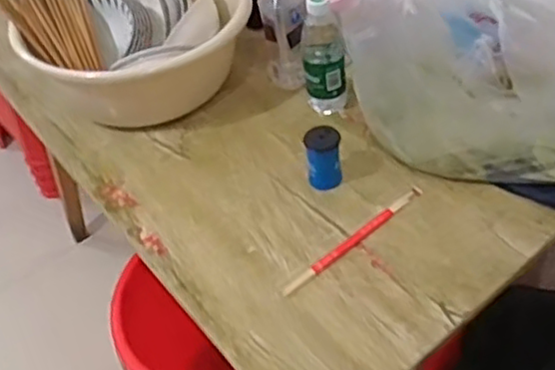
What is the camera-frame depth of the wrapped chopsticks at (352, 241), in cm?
86.0
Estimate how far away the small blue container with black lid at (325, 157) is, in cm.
91.4
